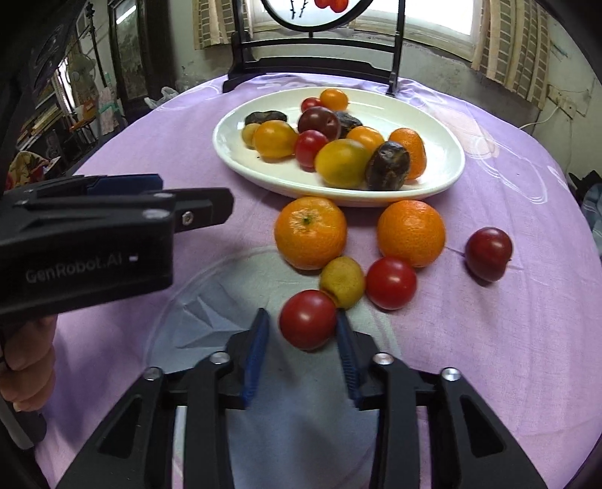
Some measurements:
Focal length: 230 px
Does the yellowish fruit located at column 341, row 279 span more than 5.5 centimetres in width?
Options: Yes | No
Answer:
No
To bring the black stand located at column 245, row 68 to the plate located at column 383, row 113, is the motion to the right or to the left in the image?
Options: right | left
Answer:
right
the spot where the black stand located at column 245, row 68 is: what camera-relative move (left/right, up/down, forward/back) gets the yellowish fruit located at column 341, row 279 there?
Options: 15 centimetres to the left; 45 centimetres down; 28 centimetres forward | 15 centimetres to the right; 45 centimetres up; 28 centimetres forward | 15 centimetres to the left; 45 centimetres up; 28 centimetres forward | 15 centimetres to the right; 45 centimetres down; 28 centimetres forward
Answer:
15 centimetres to the left; 45 centimetres up; 28 centimetres forward
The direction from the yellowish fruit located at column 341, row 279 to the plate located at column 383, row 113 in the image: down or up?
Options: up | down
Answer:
up
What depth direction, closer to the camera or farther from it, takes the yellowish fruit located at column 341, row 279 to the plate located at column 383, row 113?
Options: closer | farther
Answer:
farther
